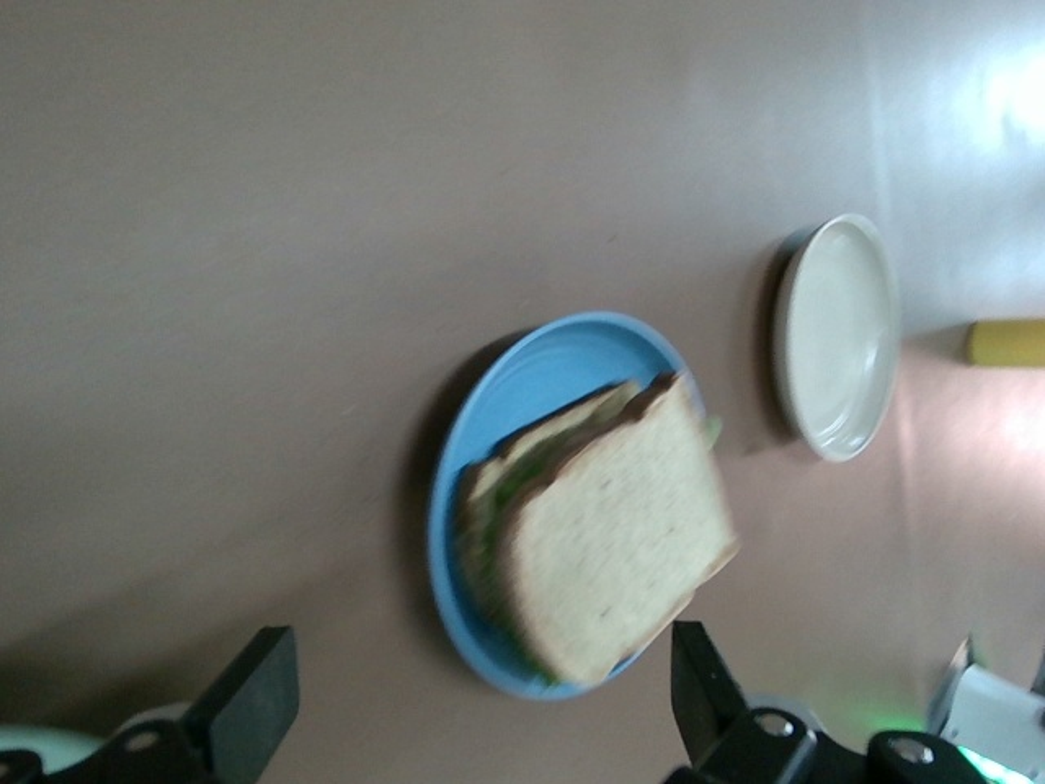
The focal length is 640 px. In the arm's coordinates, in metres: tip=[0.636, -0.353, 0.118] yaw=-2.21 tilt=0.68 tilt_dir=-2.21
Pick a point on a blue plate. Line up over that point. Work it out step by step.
Blue plate: at (490, 425)
Where the gripper would land: (310, 532)
Offset right in the image ≈ 0.090 m
Offset up in the image ≈ 0.037 m
Image right, in the arm's axes = (cos(yaw), sin(yaw)) = (cos(-2.21), sin(-2.21)) = (-0.597, -0.803)
Image up, in the arm's axes = (-sin(yaw), cos(yaw)) = (0.803, -0.597)
Move = offset right × image right + offset up × image up = 0.090 × (-0.597, -0.803) + 0.037 × (0.803, -0.597) = (-0.024, -0.094) m
Target = tip + move = (0.636, -0.353) + (-0.024, -0.094) = (0.612, -0.447) m
Distance to move = √((-0.024)² + (-0.094)²) = 0.097 m
Lined up already (within 0.02 m)? 0.097 ≥ 0.02, so no
